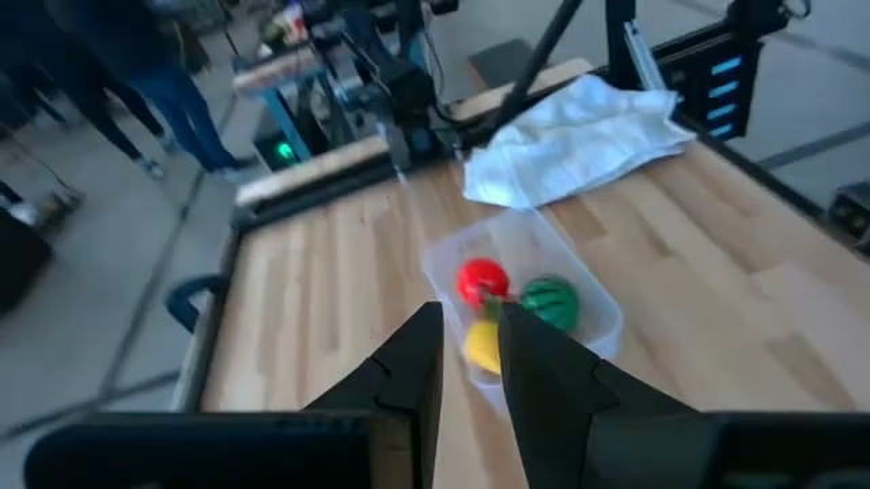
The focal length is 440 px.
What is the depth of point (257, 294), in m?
0.669
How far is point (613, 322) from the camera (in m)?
0.450
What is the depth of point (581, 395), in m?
0.064
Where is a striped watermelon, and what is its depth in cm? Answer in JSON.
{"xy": [548, 299], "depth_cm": 42.3}
